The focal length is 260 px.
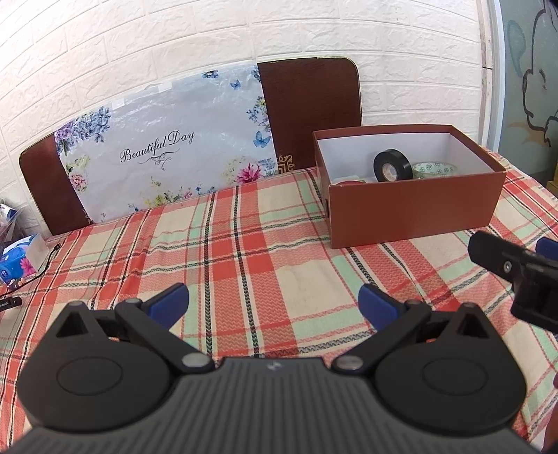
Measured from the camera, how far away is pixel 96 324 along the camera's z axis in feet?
0.220

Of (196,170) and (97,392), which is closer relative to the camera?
(97,392)

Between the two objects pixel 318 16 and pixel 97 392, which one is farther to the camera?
pixel 318 16

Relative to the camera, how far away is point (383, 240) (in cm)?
33.4

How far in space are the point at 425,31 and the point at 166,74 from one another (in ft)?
1.971

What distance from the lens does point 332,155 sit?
1.417ft

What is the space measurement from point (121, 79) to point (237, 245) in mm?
403

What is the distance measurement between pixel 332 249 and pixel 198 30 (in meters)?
0.456

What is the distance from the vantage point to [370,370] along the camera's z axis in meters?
0.057

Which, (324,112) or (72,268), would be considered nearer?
(72,268)

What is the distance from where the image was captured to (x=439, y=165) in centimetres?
38.3

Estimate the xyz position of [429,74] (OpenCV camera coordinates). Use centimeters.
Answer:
(39.1, -37.3, 48.0)

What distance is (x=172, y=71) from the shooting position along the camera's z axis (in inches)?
16.22

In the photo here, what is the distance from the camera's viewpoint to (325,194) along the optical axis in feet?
1.149

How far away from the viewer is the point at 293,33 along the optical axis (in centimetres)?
40.8

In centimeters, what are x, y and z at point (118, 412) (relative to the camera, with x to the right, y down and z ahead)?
(-3.2, 3.9, 3.7)

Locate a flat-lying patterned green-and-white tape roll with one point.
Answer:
[434,169]

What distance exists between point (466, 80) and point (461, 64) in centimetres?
5.1
